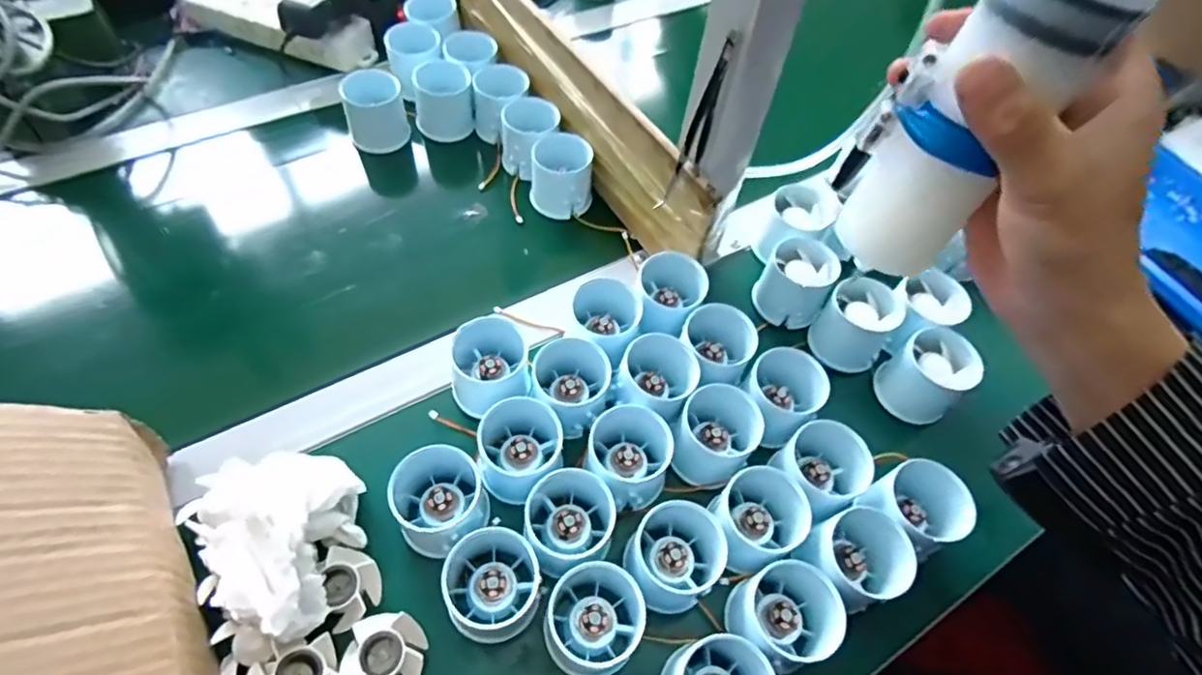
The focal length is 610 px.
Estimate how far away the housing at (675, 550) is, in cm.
36.6
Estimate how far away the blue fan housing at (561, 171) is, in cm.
53.6
